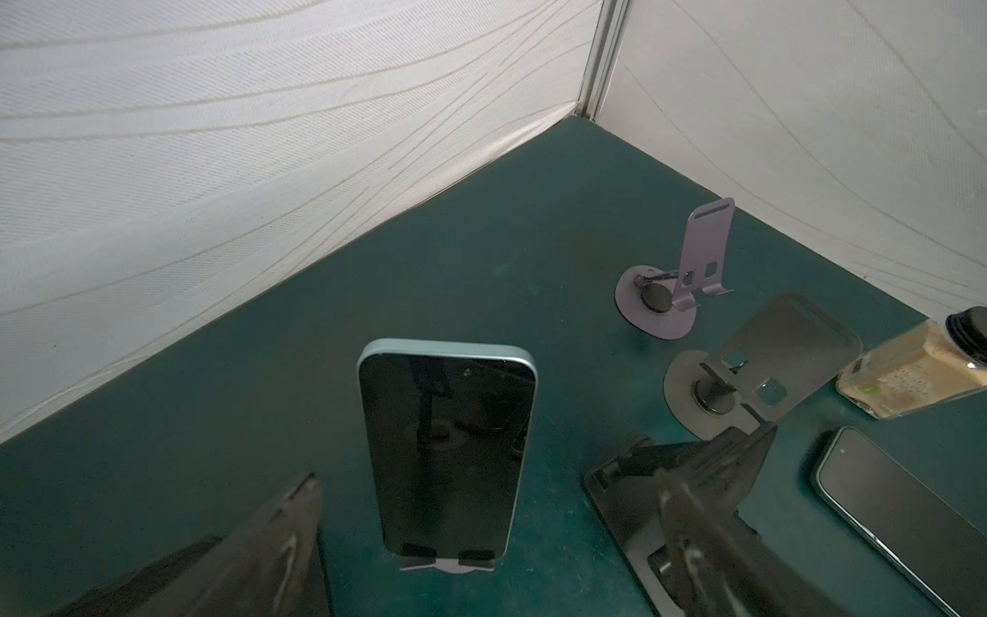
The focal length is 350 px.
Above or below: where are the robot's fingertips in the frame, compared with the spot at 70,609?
above
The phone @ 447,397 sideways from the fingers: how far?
0.6 in left
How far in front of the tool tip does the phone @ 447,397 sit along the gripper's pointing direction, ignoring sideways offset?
around 1.8 in
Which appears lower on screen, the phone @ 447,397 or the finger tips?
the finger tips
